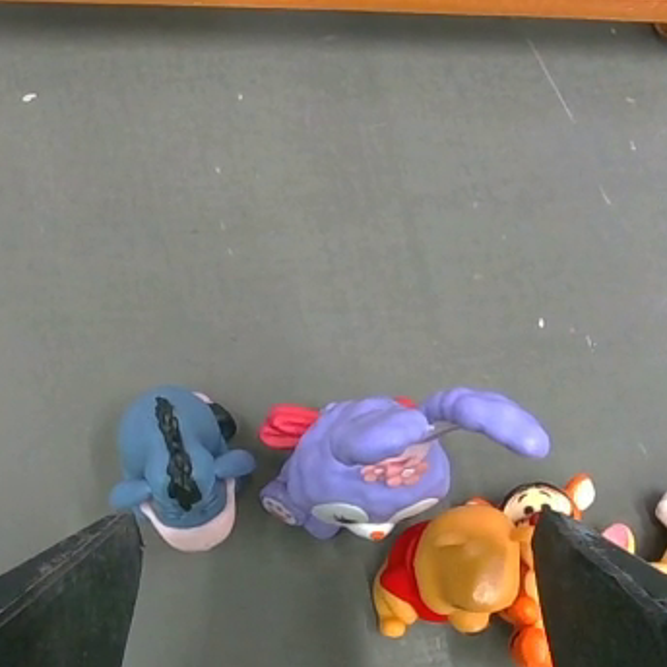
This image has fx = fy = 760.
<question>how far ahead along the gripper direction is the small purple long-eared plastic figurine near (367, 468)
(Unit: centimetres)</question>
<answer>1.1 centimetres.</answer>
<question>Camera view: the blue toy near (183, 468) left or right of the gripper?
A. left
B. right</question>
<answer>A</answer>
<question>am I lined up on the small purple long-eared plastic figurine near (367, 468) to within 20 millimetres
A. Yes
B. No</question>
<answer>A</answer>
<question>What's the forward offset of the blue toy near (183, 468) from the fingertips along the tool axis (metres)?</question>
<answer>0.016 metres.</answer>
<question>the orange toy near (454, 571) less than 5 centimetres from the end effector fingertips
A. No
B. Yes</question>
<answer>B</answer>
